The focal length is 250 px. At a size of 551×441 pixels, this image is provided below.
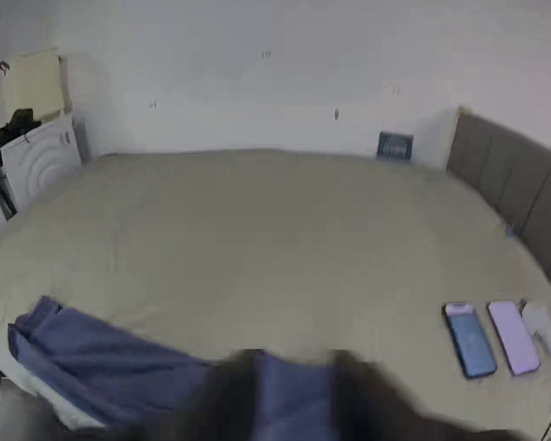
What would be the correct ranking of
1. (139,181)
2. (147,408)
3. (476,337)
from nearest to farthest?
(147,408) → (476,337) → (139,181)

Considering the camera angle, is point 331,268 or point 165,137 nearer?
point 331,268

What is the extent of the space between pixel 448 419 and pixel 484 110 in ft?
4.532

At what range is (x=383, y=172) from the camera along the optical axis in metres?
0.917

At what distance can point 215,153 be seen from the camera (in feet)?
3.749

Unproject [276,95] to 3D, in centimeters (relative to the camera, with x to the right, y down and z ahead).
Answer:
(-0.4, -59.4, 108.6)

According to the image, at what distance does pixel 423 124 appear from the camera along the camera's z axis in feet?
3.338

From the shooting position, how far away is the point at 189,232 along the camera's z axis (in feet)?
1.872

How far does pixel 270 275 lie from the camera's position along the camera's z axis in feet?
1.471

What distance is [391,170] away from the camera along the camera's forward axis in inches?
36.81

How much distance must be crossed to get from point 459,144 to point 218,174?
104.2 centimetres

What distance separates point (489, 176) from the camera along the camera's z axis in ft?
2.113

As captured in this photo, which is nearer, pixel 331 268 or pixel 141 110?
pixel 331 268

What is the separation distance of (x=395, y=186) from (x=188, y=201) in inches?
27.01

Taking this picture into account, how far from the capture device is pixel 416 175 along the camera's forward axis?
34.98 inches

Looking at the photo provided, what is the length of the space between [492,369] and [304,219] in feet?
1.702

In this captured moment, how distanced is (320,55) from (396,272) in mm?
1001

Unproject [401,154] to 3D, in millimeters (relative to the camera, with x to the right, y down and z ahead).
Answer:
(625, -349, 1115)

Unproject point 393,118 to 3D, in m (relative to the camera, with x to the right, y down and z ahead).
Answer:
(0.555, -0.508, 1.039)

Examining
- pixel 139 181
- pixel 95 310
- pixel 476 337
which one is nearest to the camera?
pixel 476 337

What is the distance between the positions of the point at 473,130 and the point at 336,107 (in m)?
0.631

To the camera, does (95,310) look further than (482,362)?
Yes

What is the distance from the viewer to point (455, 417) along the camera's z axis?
0.199 meters
